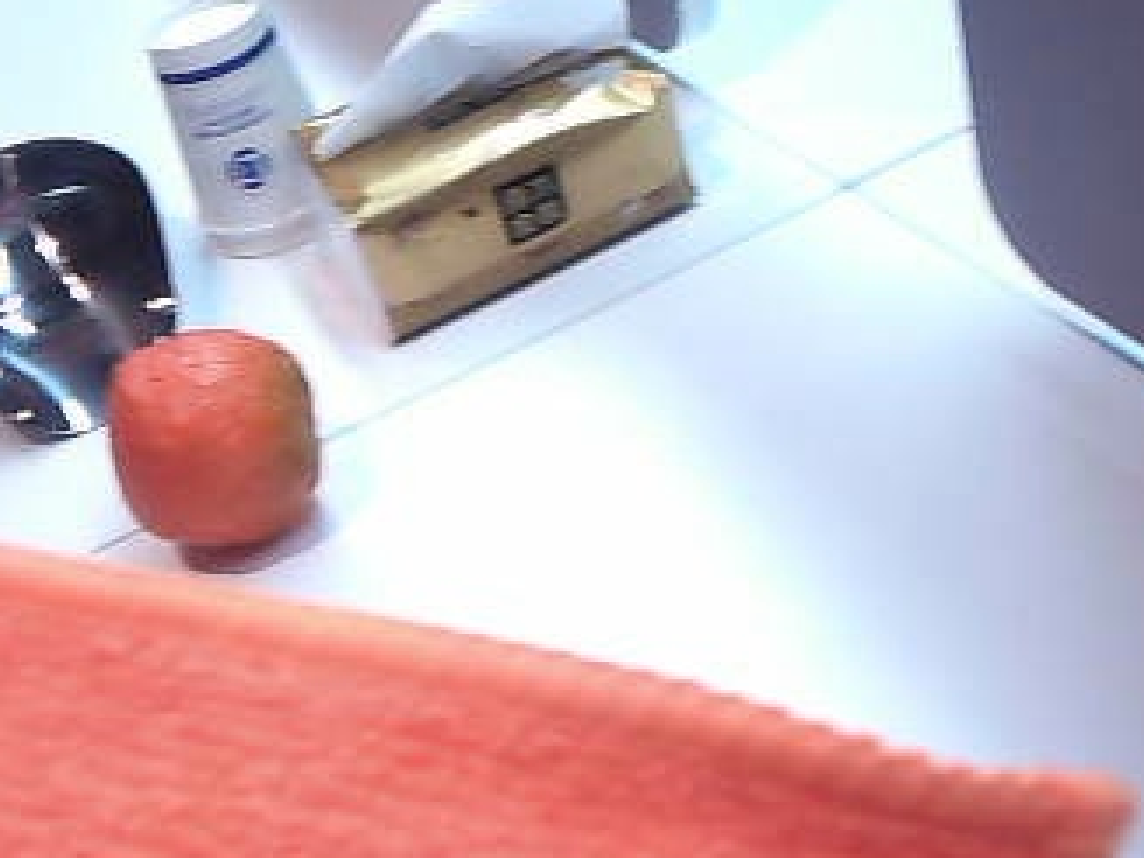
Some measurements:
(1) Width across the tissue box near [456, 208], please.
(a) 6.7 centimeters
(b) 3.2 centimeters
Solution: (a)
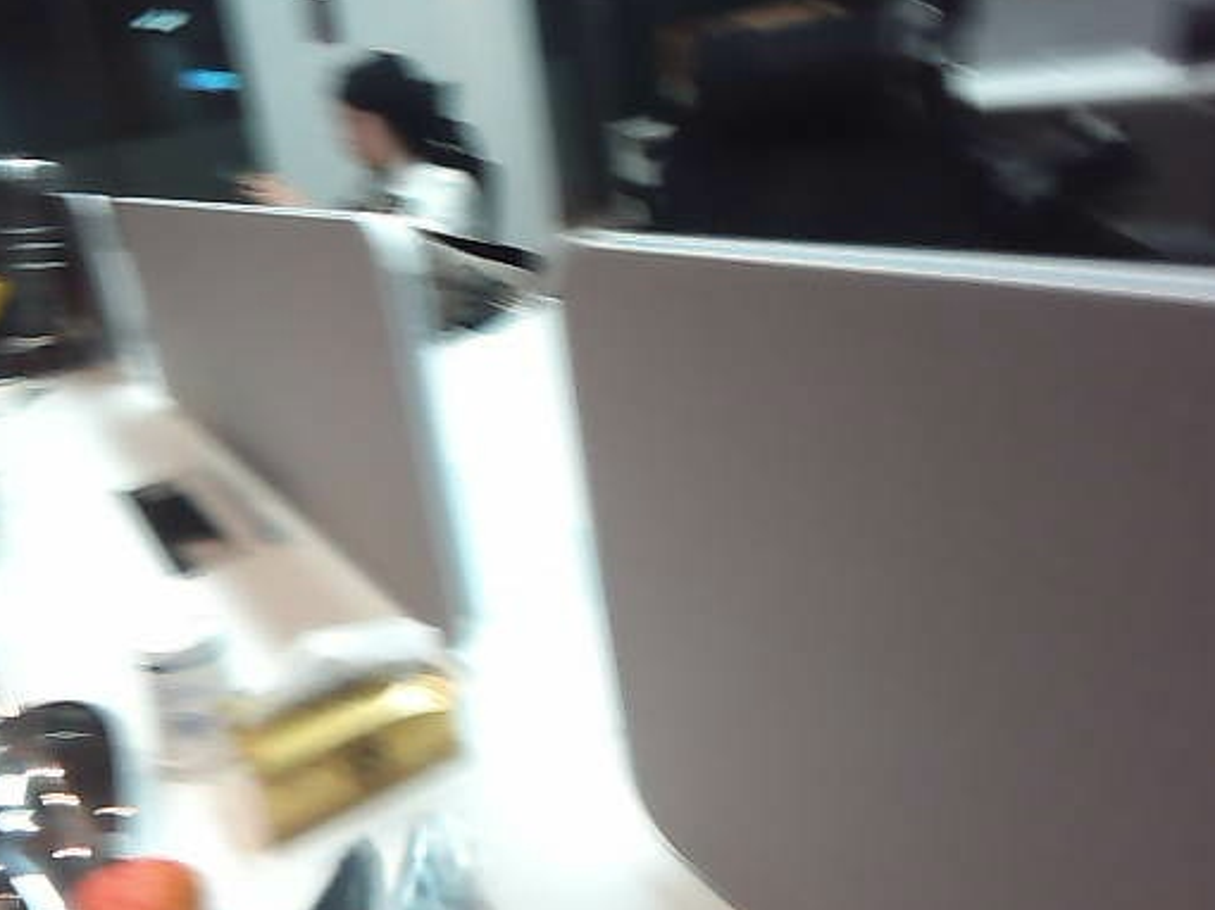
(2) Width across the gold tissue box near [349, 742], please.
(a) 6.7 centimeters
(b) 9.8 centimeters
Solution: (a)
